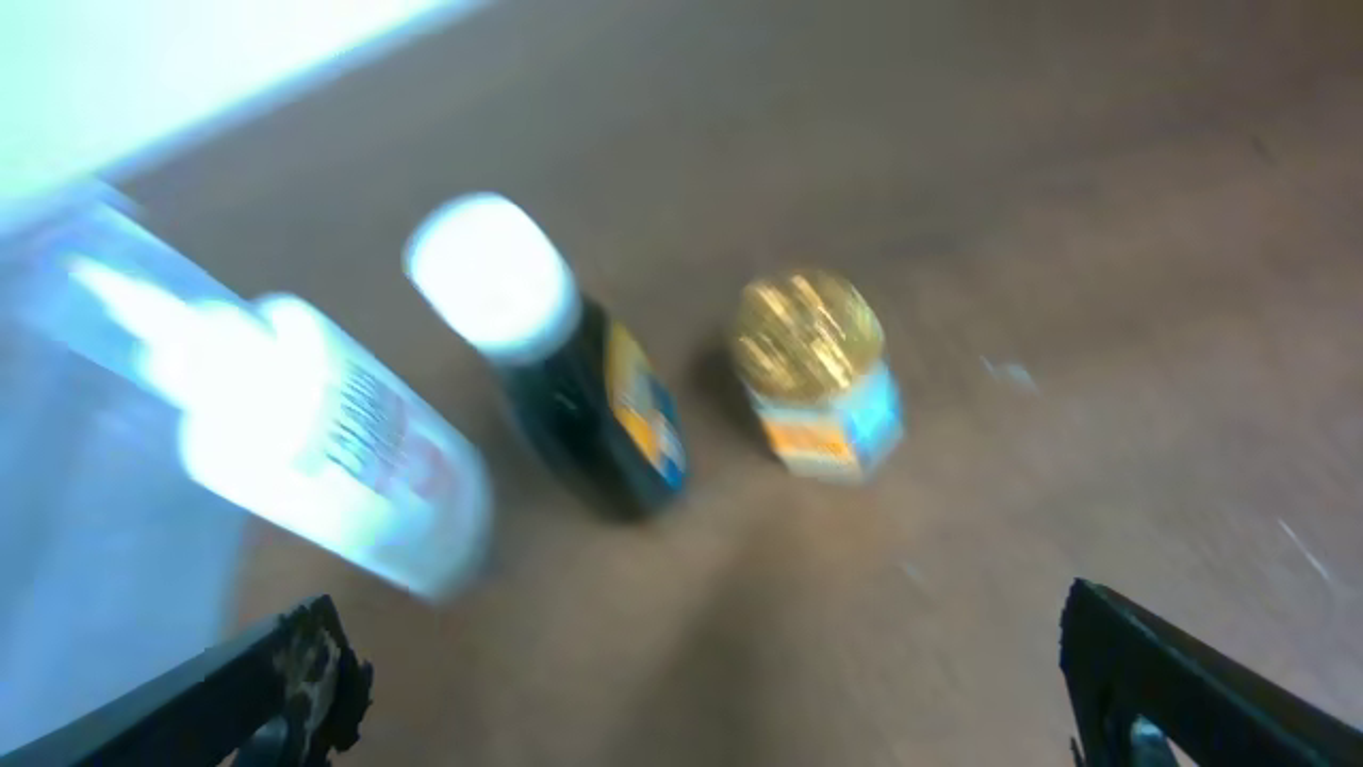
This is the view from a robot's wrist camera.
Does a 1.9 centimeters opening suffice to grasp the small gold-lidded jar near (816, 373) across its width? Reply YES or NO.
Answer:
NO.
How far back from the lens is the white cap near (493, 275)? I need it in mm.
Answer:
153 millimeters.
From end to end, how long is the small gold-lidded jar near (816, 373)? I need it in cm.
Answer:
6.6 centimeters.
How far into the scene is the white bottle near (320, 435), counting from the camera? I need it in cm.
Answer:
18.0 centimeters.
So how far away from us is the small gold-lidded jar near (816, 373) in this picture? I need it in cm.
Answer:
18.4 centimeters.
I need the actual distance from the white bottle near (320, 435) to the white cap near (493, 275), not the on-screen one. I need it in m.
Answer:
0.070 meters.
